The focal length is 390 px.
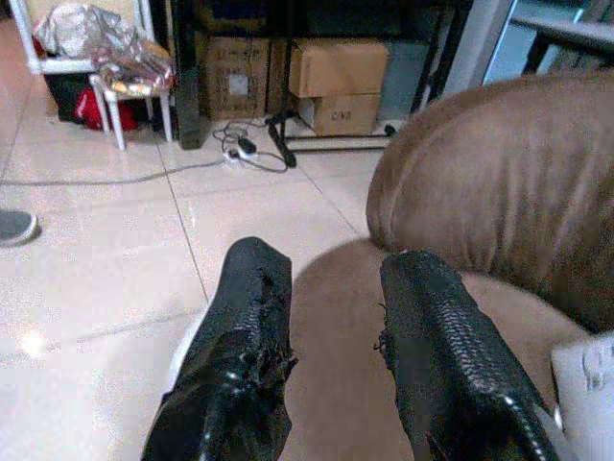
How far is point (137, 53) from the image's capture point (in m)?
1.427

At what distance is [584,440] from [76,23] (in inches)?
81.71

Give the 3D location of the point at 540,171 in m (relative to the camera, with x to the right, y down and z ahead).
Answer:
(0.350, -0.087, 0.590)

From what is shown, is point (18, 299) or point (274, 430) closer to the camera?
point (274, 430)

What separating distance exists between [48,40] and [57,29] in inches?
2.40

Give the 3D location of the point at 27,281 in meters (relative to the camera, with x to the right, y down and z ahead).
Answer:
(-0.745, 0.140, 1.027)

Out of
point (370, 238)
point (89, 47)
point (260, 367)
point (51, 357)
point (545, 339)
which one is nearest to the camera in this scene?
point (260, 367)

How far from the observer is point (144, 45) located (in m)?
1.466

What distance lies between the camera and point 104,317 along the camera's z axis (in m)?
0.967

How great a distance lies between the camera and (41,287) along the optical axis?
101.8 centimetres

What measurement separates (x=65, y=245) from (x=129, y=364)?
0.482m

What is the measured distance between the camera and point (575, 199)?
1.913ft

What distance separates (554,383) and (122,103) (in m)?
1.784

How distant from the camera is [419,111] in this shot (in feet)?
2.130

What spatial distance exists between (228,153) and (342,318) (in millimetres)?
1211

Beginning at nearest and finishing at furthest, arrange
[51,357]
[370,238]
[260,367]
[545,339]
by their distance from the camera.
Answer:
[260,367] → [545,339] → [370,238] → [51,357]

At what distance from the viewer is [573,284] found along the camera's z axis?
1.984ft

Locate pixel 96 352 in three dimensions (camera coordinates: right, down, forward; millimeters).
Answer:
(-488, 284, 893)

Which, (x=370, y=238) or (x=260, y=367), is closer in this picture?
(x=260, y=367)

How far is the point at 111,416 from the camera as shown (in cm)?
79.2

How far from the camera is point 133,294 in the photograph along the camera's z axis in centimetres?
103.2

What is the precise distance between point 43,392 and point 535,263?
0.981 meters
